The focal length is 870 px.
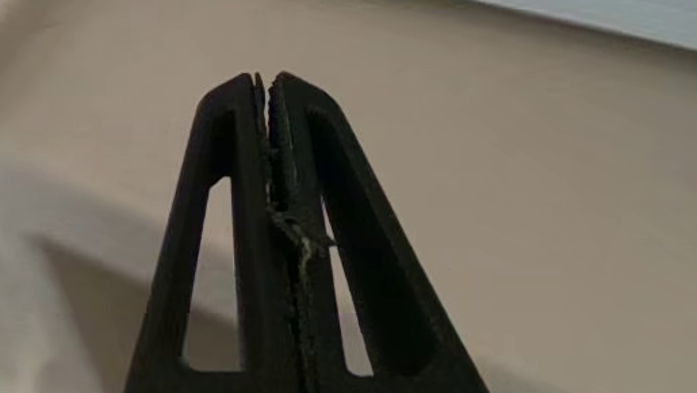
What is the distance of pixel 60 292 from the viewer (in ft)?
1.816

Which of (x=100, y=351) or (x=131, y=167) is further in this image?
(x=100, y=351)

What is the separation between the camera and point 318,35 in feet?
1.348

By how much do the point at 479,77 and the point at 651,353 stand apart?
0.134 m

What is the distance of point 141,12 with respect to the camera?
0.413 m

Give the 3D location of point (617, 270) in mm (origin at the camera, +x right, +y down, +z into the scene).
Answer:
(100, 27, 360)

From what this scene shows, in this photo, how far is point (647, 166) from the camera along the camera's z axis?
38.5 centimetres

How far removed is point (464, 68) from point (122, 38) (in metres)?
0.159

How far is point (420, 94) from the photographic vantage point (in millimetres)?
397

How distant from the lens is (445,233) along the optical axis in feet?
1.187

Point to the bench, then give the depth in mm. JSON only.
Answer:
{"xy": [542, 111], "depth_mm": 395}

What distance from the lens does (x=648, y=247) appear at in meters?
0.365

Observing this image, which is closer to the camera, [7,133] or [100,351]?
[7,133]

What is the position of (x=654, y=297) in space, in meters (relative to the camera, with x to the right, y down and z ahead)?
(0.112, 0.037, 0.355)

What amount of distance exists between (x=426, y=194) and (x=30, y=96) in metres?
0.183

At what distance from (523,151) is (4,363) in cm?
61.1

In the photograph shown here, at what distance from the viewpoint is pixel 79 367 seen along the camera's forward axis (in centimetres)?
66.0
